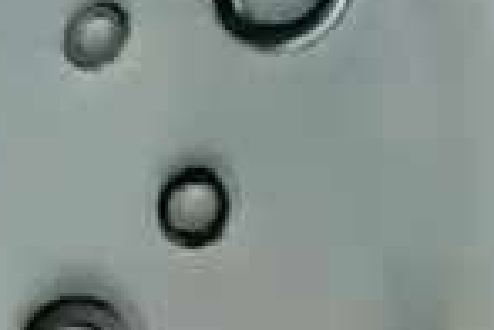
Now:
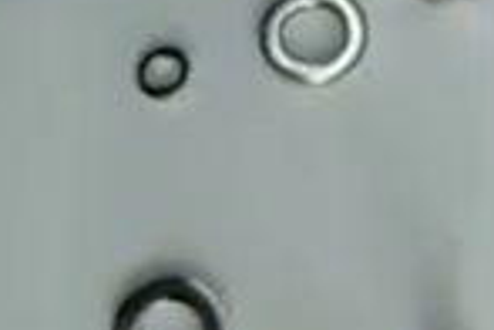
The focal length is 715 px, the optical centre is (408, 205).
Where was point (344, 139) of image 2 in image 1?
[313, 120]
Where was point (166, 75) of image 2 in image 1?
[100, 39]
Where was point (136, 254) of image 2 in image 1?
[54, 259]
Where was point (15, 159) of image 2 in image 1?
out of view
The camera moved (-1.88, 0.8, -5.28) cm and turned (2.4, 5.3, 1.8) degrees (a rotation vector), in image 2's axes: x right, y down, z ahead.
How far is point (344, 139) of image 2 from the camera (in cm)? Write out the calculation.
In image 1: (313, 120)
Lens distortion: small
Without the rotation = (313, 120) rotated by (-2.4, -5.3, -1.8) degrees = (243, 153)
Disparity in x = 243 - 344 = -101 px
Pixels from centre = 243 - 408 = -165 px
Depth = (focal length * move right - pixels from centre * move ahead) / disparity = (715 * (-1.88) - (-165) * (-5.28)) / (-101) = (-1344.2 - 871.2) / (-101) = -2215.4 / (-101) = 21.9 cm
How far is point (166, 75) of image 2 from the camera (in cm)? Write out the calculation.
In image 1: (100, 39)
Lens distortion: too large to triangulate
Depth by eye: about 21.8 cm
